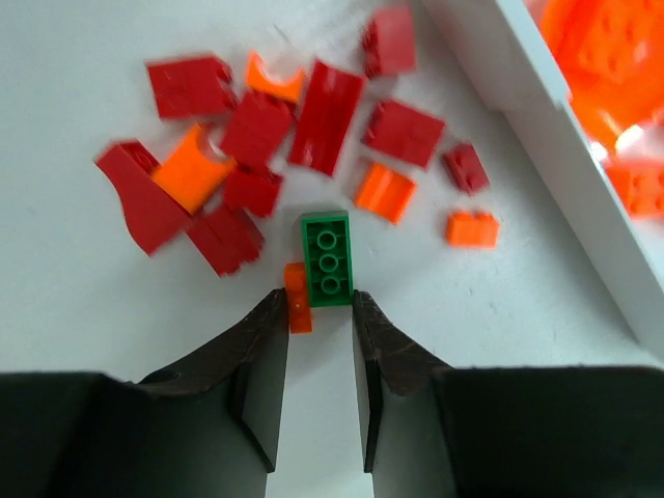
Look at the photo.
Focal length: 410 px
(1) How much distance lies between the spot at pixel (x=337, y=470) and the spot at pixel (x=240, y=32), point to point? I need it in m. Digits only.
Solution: 0.175
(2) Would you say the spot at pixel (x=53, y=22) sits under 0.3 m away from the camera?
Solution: Yes.
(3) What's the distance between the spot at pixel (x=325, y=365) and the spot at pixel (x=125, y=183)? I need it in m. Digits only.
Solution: 0.097
